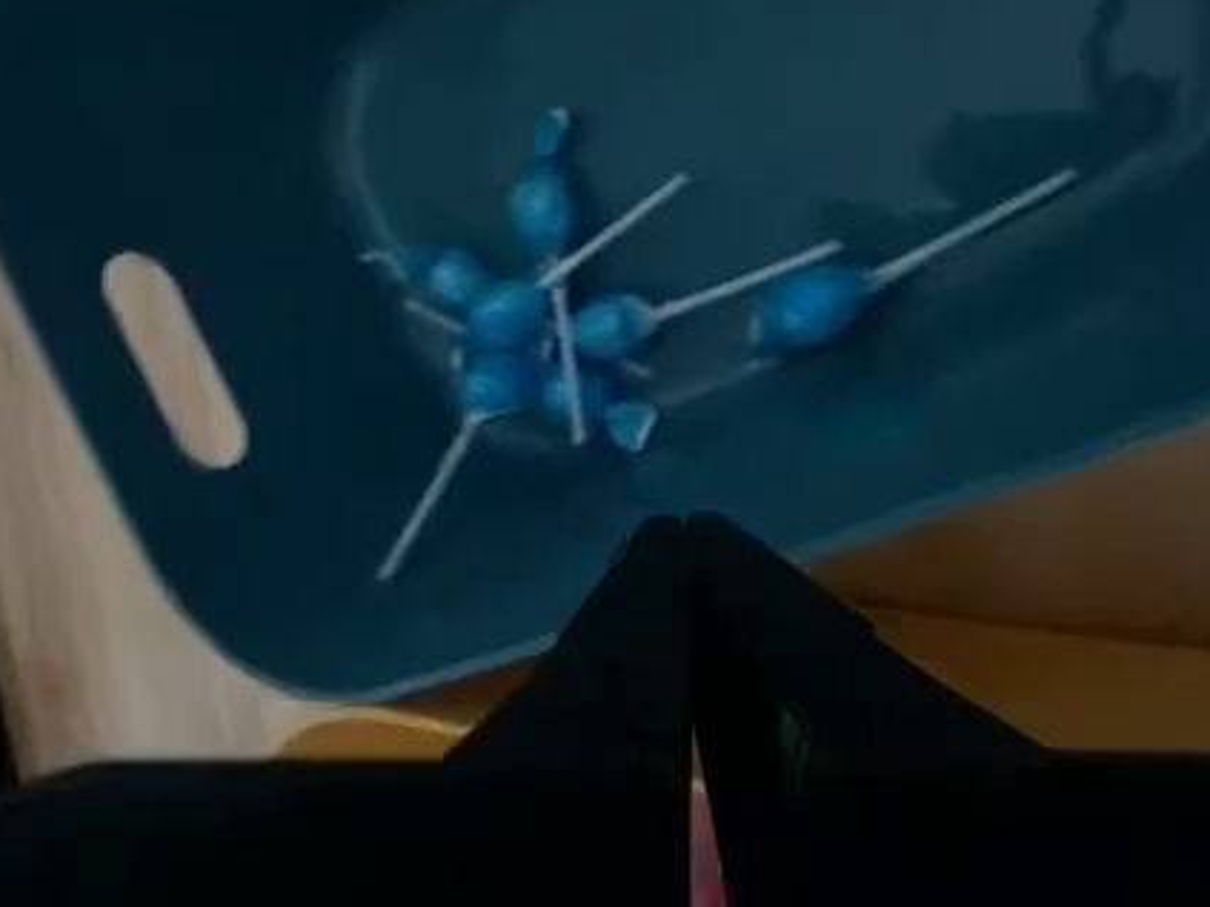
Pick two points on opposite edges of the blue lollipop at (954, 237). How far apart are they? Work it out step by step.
Physical size ≈ 8.7 cm
Edges: (751, 339), (1073, 178)
Apparent size = √((1073 - 751)² + (339 - 178)²) = 360 px
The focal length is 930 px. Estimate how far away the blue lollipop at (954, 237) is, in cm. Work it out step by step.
Distance from the camera = focal length × physical size / apparent size = 930 × 8.7 / 360 = 22.5 cm
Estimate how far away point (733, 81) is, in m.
0.248
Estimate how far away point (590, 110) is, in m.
0.266
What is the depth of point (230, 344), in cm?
26.4
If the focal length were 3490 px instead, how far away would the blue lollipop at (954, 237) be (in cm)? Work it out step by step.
Distance from the camera = focal length × physical size / apparent size = 3490 × 8.7 / 360 = 84.3 cm
